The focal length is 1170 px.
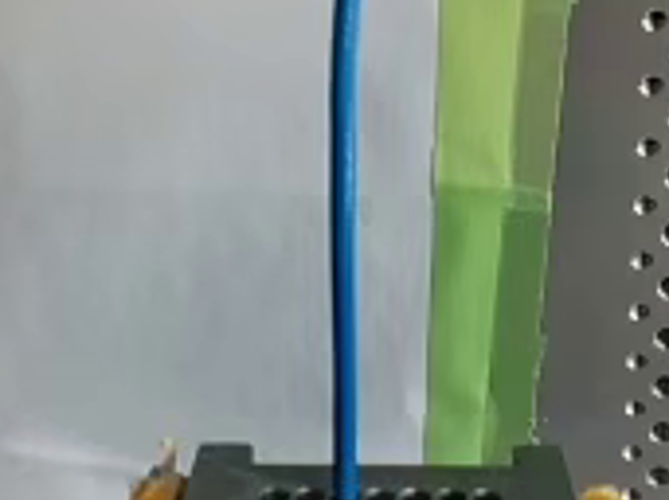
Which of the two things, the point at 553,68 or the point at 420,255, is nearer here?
the point at 553,68

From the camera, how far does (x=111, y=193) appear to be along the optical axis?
0.451 metres

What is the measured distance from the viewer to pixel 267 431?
48.1cm

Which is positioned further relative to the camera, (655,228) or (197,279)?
(197,279)

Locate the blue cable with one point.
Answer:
(346, 162)

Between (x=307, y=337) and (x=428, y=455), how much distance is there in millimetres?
67

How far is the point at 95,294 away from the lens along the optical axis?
0.483 meters

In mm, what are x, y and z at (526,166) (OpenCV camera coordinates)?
(63, -28, 391)

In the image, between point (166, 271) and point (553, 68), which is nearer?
point (553, 68)

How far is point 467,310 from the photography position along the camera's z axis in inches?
16.61

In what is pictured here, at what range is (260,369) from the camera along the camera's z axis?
0.468 meters

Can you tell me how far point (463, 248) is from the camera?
0.411 metres

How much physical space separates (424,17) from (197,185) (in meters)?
0.110

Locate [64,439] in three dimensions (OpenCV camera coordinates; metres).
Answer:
(-0.123, 0.087, 0.535)

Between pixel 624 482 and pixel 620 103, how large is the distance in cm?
15.0

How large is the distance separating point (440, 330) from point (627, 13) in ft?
0.430

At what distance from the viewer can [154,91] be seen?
422 millimetres

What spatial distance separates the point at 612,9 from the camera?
14.23 inches
